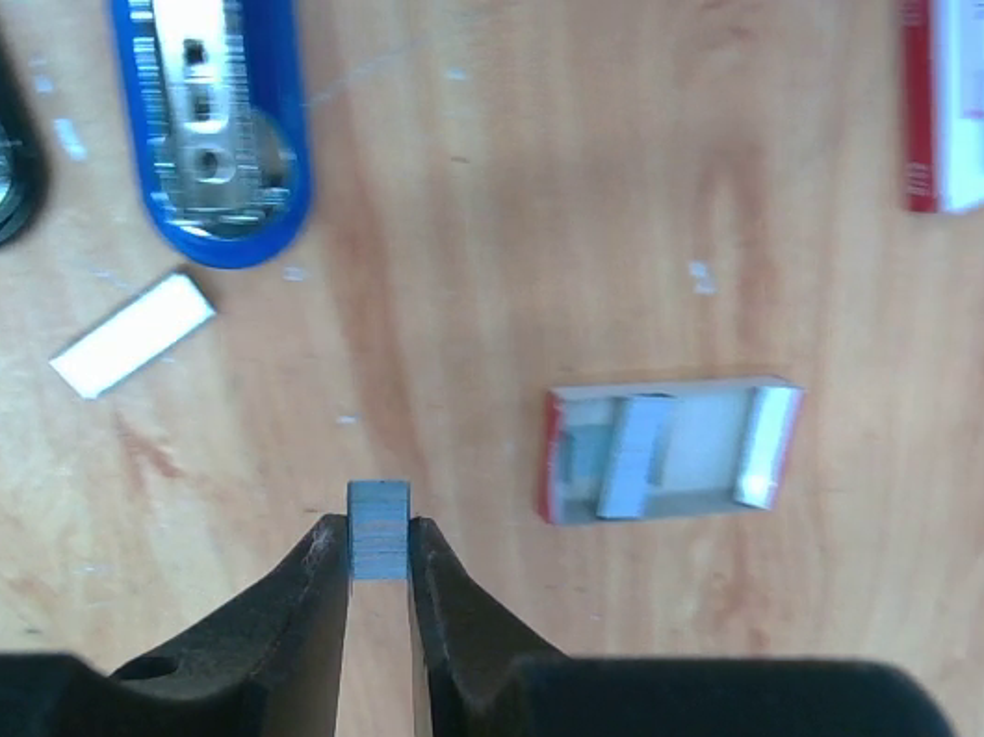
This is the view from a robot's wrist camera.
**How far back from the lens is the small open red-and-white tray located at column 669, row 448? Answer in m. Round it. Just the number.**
0.20

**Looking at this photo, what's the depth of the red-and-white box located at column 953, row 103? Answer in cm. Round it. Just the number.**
16

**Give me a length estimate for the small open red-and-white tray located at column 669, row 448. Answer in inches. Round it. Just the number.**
3

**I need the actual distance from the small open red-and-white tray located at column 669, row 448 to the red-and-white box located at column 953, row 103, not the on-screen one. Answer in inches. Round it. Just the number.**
4

